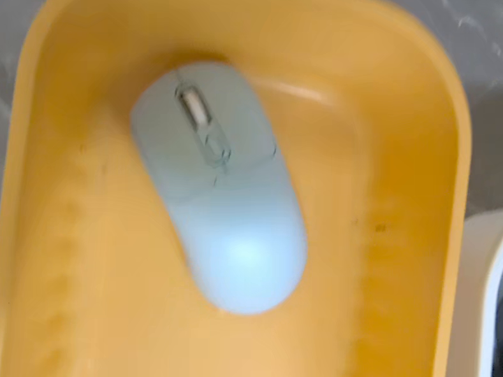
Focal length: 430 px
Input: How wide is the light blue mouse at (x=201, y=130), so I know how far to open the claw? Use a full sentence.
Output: A grasp on the light blue mouse at (x=201, y=130) requires a jaw opening of about 0.053 metres.
